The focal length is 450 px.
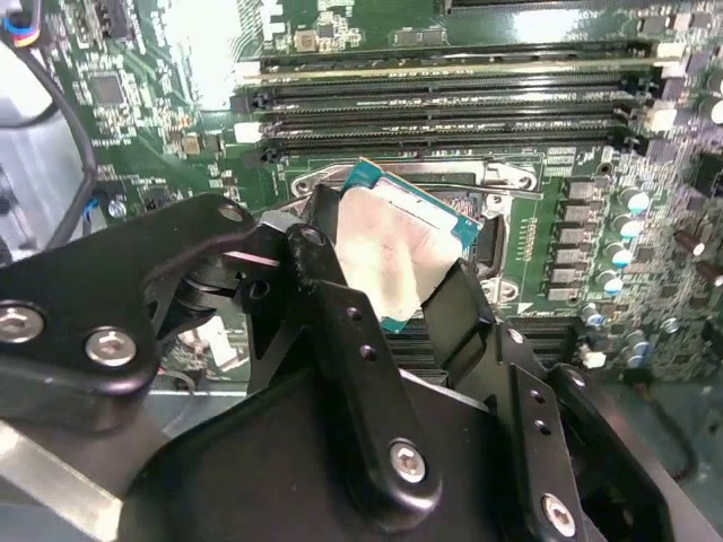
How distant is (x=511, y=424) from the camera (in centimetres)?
8.6

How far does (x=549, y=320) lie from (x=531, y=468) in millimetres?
163

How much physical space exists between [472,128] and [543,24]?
42 mm

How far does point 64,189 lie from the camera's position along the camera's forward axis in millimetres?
218

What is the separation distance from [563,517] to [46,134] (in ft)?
0.798

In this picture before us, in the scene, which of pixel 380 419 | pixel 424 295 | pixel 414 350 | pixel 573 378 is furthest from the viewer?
pixel 414 350

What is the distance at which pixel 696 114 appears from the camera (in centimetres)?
17.0

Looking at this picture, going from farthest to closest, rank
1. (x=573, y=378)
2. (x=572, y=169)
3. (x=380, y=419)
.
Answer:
(x=572, y=169) → (x=573, y=378) → (x=380, y=419)

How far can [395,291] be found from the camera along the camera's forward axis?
157mm

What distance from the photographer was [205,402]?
25.4 cm

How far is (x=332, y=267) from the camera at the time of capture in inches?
4.26

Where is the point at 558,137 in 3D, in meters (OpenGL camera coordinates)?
(0.078, 0.051, -0.175)

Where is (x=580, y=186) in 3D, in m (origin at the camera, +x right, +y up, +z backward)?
(0.090, 0.033, -0.181)

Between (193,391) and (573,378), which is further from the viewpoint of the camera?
(193,391)

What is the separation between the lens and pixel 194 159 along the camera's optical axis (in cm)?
19.2

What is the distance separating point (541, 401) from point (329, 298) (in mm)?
52

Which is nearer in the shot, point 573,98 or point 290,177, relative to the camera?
point 573,98

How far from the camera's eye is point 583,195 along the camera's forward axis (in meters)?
0.182

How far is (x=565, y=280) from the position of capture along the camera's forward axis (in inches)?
8.05

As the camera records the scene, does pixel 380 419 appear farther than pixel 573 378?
No

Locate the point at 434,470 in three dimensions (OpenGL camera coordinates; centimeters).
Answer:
(1.1, -3.0, -6.5)

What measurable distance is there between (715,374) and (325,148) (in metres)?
0.237

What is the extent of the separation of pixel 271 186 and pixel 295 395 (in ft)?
0.450
